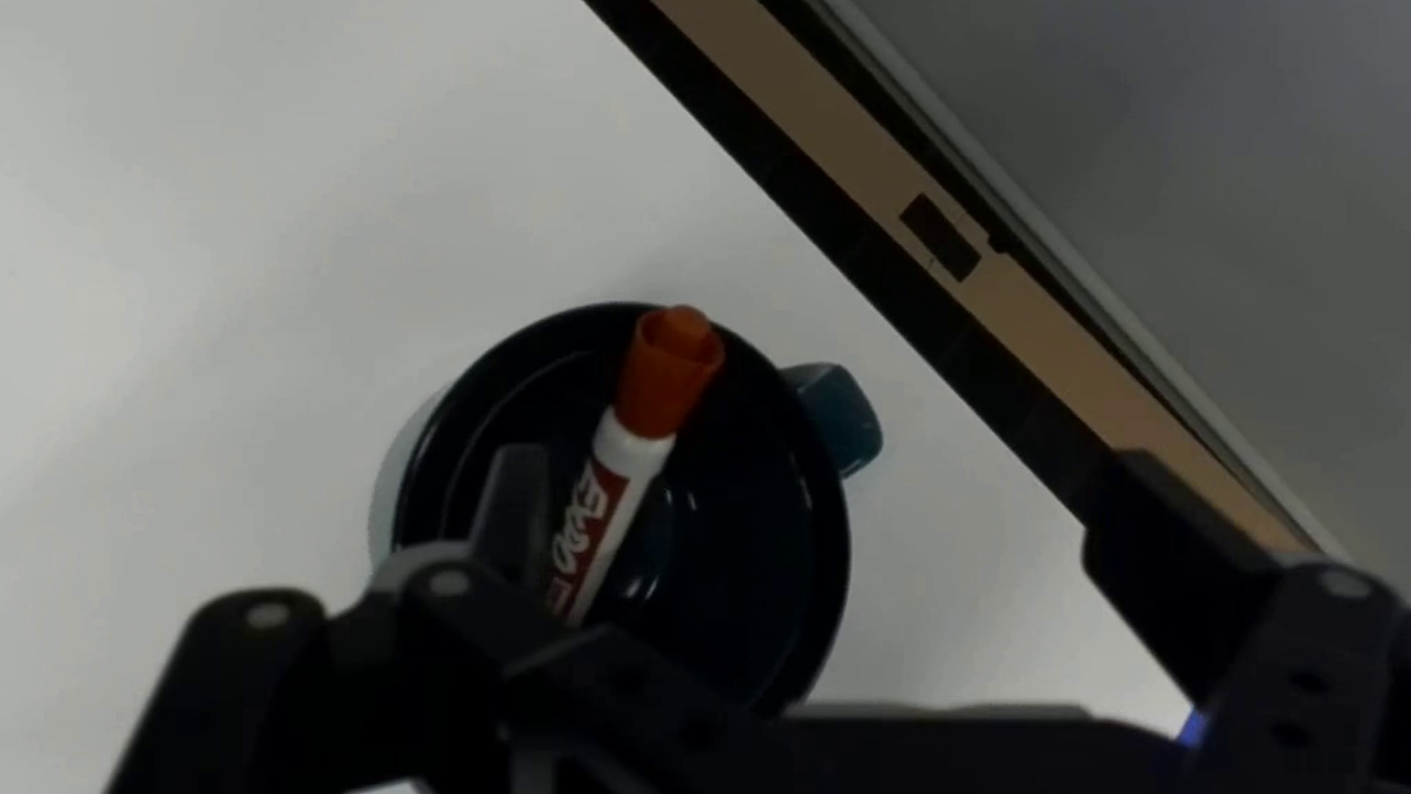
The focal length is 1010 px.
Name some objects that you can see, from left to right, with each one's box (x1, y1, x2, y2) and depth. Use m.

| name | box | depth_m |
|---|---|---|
| dark blue mug | [373, 303, 882, 714] | 0.252 |
| orange dry-erase marker | [546, 306, 725, 626] | 0.204 |

